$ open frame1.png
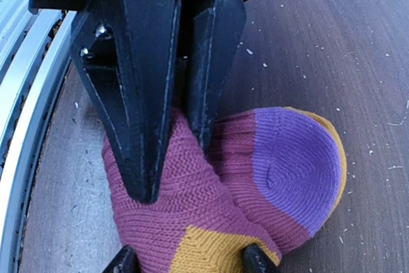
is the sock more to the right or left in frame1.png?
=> right
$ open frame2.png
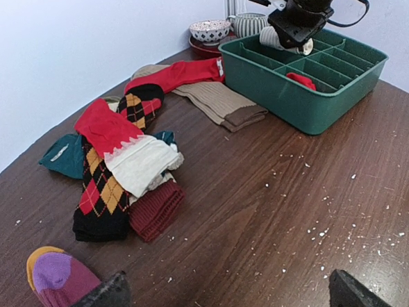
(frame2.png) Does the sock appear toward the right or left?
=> left
